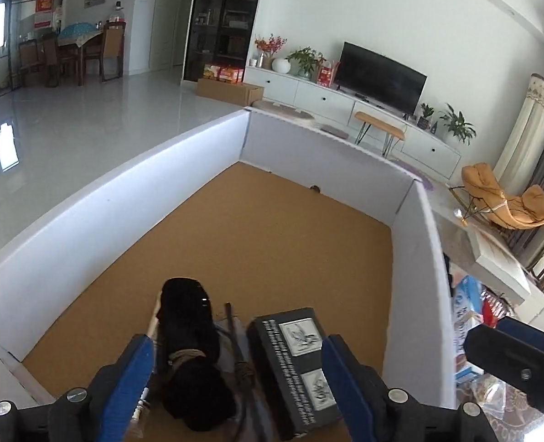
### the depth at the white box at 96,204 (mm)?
~204 millimeters

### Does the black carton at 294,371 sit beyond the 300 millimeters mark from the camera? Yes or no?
No

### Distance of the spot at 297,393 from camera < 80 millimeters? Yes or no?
No

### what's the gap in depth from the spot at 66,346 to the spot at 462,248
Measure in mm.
~321 millimeters

